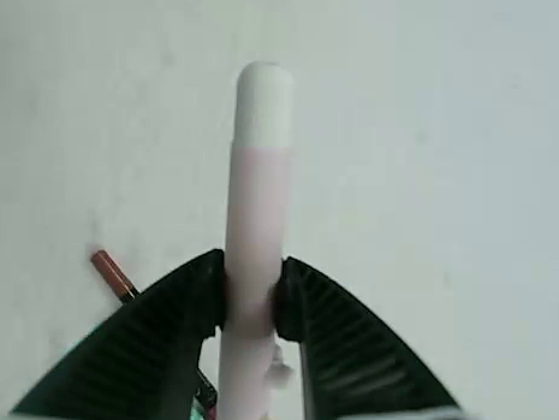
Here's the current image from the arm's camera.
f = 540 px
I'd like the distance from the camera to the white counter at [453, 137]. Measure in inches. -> 14.3 in.
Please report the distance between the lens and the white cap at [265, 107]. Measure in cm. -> 12.1 cm, roughly.
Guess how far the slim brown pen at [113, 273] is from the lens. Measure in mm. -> It's about 285 mm away.
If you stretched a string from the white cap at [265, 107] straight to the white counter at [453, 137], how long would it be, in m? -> That's roughly 0.272 m.
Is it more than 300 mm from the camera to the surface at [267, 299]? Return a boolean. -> False
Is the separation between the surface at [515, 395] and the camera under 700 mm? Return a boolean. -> True
